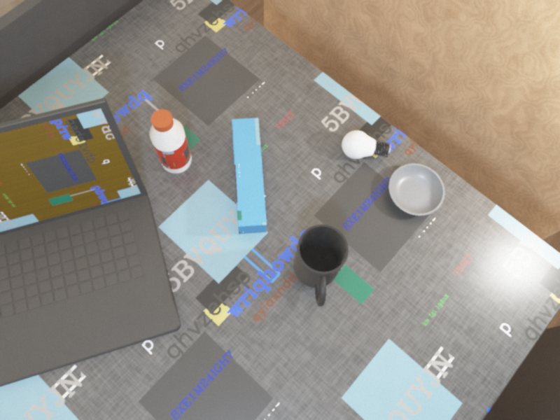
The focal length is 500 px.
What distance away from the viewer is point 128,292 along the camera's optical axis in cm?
74.2

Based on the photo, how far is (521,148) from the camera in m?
1.04

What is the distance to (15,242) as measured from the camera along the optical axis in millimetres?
761

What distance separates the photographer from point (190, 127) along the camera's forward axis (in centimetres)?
85.5

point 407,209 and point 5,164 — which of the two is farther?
point 407,209

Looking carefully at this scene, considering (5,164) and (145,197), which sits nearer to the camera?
(5,164)

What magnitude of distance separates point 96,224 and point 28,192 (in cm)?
10.8

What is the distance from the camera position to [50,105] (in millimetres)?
860

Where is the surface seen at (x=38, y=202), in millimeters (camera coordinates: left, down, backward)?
(355, -11, -734)

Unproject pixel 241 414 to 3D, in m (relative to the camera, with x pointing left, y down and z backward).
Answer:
(0.054, 0.288, -0.700)

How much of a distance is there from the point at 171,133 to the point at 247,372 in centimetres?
36.3

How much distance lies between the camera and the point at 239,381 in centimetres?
71.5

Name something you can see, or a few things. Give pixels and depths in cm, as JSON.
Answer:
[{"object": "bowl", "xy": [416, 189], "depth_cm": 82.5}, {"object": "laptop", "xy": [75, 244], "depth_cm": 76.3}, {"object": "mug", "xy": [320, 257], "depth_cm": 77.9}, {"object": "bulb", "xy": [364, 145], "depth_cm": 80.7}]

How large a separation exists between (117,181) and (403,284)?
1.521ft

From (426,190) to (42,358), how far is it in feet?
2.10

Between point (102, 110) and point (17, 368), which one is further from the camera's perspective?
point (17, 368)

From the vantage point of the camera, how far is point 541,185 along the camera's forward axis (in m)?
1.07

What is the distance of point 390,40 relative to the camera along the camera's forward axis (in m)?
1.08
